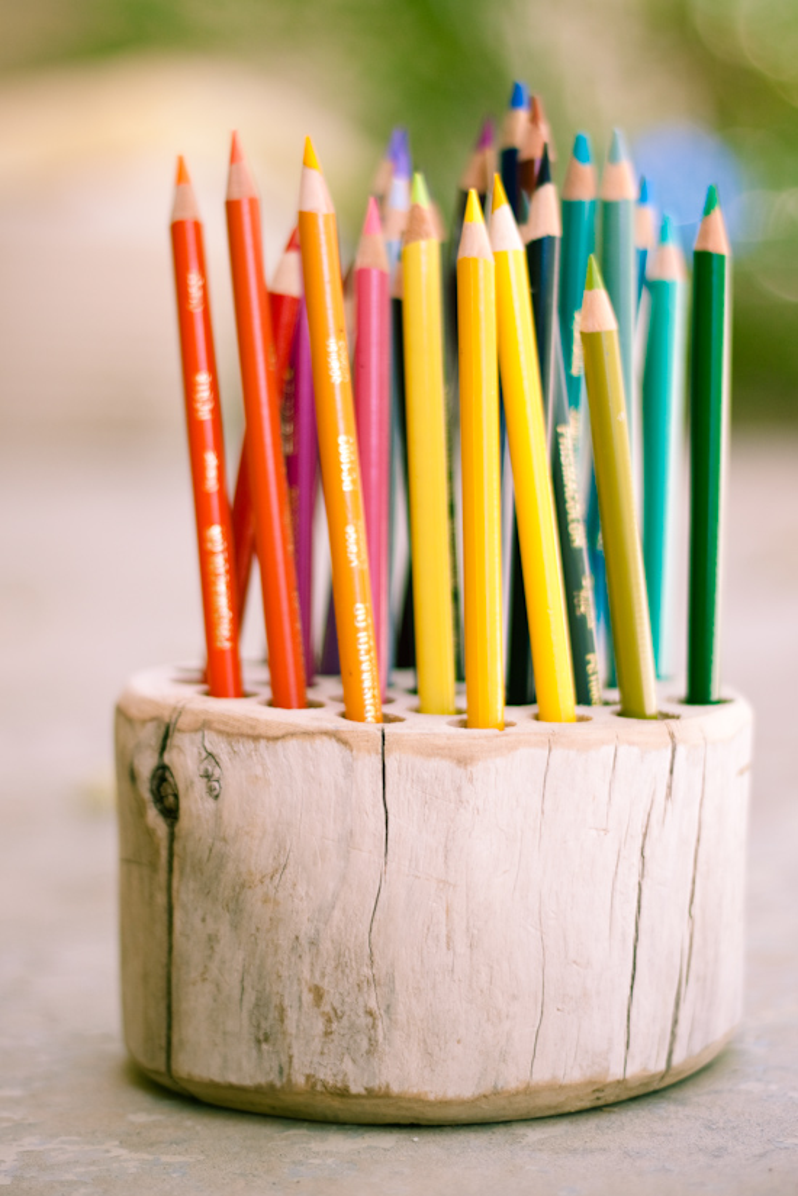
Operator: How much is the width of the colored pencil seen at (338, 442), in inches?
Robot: 0.3 inches
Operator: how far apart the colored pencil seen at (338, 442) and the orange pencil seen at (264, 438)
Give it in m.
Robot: 0.020 meters
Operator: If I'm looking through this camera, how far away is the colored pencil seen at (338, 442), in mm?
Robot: 373 millimeters
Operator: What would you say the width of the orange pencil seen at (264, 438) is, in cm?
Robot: 0.6 centimeters
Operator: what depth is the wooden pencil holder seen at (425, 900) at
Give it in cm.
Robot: 35.3 centimeters
